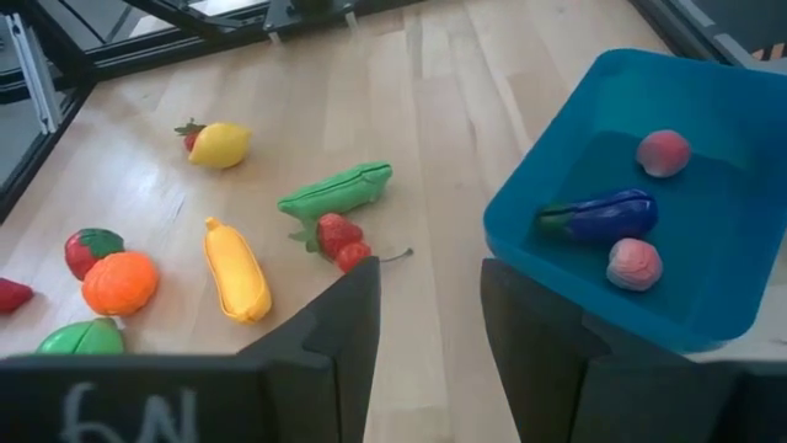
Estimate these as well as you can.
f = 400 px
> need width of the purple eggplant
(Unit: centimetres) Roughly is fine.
~3 cm.
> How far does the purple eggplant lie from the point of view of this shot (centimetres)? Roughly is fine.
~25 cm.
